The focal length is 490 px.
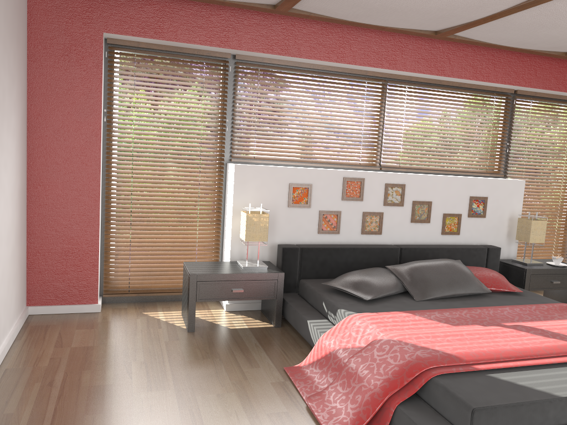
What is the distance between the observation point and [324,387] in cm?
267

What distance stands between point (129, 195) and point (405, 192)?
2.37 meters

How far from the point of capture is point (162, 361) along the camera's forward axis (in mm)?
2988

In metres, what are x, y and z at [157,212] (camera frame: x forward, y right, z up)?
(4.03, -1.03, 0.00)

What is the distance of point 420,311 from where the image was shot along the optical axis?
3180mm

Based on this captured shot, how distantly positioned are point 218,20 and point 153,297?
231cm

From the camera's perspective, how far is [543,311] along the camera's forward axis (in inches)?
132

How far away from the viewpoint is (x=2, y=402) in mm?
2410

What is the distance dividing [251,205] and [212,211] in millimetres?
404

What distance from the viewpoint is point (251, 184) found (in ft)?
13.0

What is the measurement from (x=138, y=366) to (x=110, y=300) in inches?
50.5

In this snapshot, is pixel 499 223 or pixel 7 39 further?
pixel 499 223

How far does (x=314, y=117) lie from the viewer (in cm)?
435

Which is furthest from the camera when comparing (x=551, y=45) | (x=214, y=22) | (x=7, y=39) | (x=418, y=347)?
(x=551, y=45)

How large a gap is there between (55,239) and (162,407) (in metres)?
1.80

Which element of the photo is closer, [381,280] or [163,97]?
[381,280]

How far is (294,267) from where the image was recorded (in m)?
3.96

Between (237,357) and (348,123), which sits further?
(348,123)

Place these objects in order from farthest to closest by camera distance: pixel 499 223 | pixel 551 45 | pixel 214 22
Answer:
pixel 499 223 → pixel 551 45 → pixel 214 22

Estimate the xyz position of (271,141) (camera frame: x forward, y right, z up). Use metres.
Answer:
(4.26, -0.10, 0.61)

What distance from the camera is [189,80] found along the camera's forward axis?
3969 millimetres

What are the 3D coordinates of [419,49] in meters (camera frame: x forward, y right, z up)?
(4.38, 1.21, 1.45)

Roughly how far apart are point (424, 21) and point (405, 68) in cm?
75
